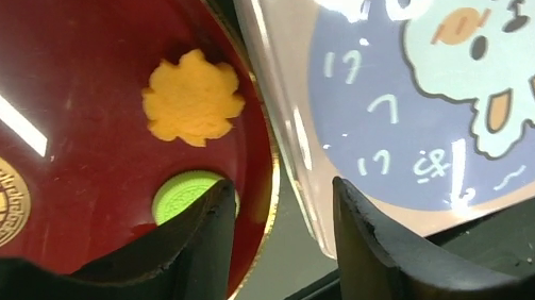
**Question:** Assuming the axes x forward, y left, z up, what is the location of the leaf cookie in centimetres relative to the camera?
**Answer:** (18.7, 3.9, 1.7)

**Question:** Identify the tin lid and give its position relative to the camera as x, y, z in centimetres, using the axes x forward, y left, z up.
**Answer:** (15.6, -6.2, 3.6)

